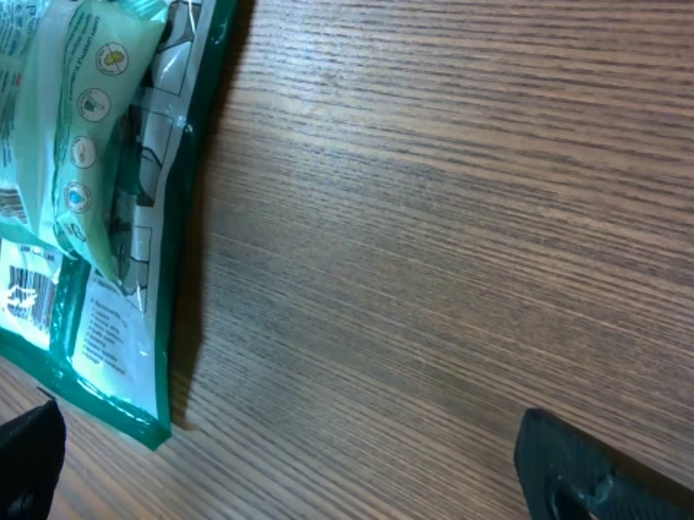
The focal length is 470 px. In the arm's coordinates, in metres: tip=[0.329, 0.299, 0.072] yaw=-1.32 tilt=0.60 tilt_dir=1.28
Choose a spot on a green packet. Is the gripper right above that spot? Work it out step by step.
Green packet: at (84, 324)
Spot straight below the gripper: (409, 330)
Error right in the image ≈ -0.168 m
Error up in the image ≈ -0.021 m
Image right, in the arm's axes = (cos(yaw), sin(yaw)) = (cos(-1.32), sin(-1.32)) = (0.248, -0.969)
Image up, in the arm's axes = (-sin(yaw), cos(yaw)) = (0.969, 0.248)
Move = error right × image right + error up × image up = -0.168 × (0.248, -0.969) + (-0.021) × (0.969, 0.248) = (-0.062, 0.158) m
Target = tip + move = (0.329, 0.299) + (-0.062, 0.158) = (0.267, 0.457) m
Length of the move = √((-0.062)² + 0.158²) = 0.170 m
Lined up (within 0.02 m)? 0.170 ≥ 0.02, so no
